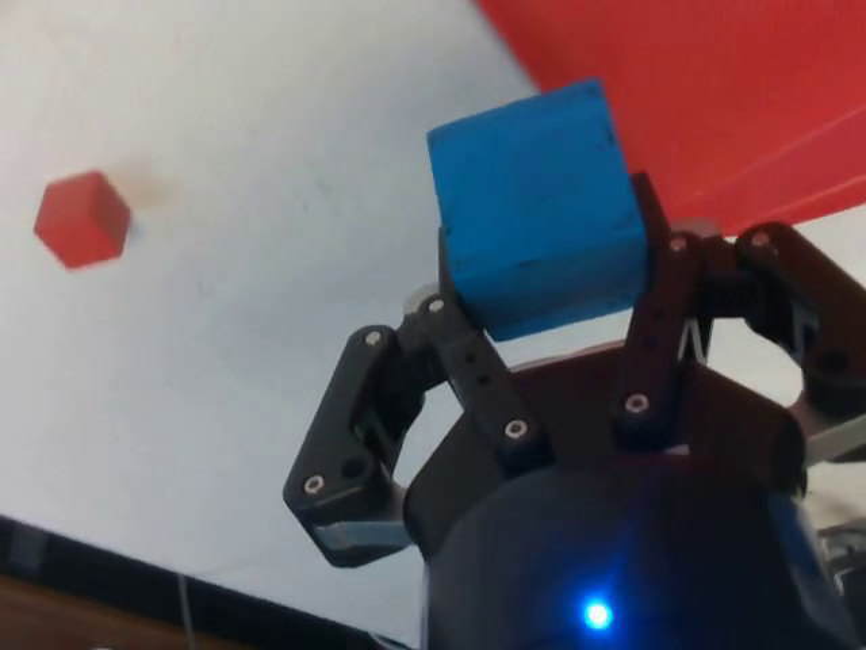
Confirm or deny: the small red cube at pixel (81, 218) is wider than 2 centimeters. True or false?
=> true
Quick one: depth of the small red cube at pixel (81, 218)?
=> 37 centimeters
